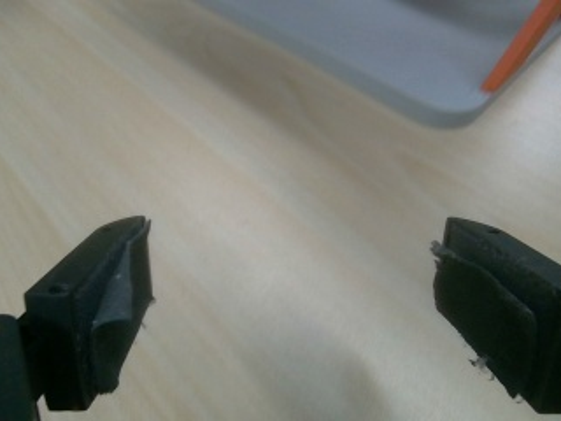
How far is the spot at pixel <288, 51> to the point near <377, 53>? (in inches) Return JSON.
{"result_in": 2.2}
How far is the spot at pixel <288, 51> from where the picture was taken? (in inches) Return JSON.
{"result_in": 9.8}
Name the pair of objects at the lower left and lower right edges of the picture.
Black gripper fingers
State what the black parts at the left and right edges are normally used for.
Gripping and holding objects
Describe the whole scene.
A light wood-grain surface fills most of the view, with two worn black gripper fingers at the left and right edges. At the top right is part of a flat grey object with a rounded corner, and an orange bar-like piece sits at its edge. The image is slightly blurry.
